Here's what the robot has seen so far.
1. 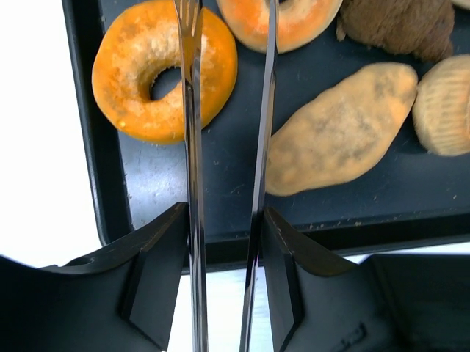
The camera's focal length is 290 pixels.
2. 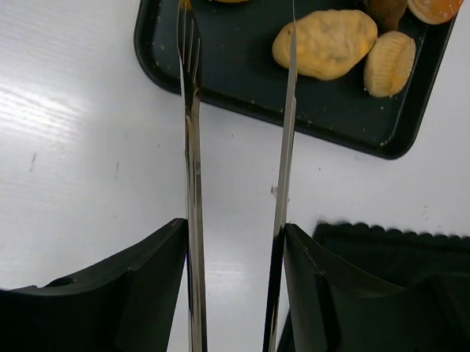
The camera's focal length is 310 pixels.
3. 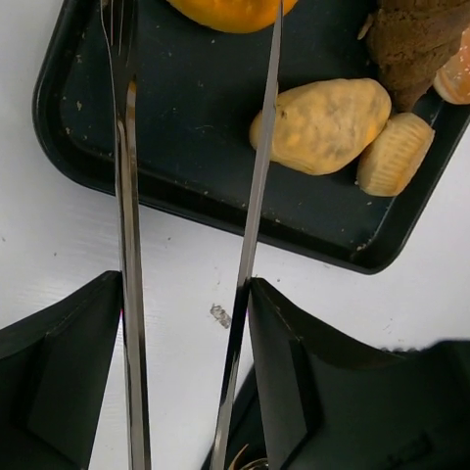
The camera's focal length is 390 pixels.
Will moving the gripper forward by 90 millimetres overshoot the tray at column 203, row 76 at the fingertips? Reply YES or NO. NO
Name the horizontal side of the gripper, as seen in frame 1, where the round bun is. left
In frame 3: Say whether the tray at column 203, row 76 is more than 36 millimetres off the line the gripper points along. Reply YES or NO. NO
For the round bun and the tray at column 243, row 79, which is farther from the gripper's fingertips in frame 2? the round bun
